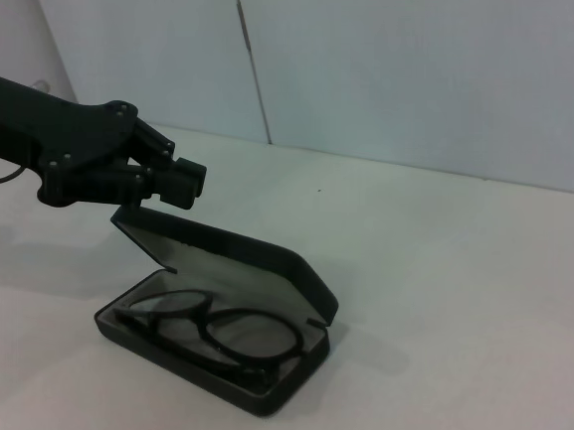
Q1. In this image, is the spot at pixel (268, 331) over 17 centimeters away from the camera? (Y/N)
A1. Y.

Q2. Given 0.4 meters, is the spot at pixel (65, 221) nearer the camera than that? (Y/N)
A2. N.

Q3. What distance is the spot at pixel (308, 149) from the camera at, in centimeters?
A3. 67.4 centimeters.

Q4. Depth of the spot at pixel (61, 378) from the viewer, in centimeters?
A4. 40.3 centimeters.

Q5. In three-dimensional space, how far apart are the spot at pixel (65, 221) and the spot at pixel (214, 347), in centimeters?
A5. 29.8 centimeters.

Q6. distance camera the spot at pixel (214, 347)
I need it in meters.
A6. 0.383 meters.

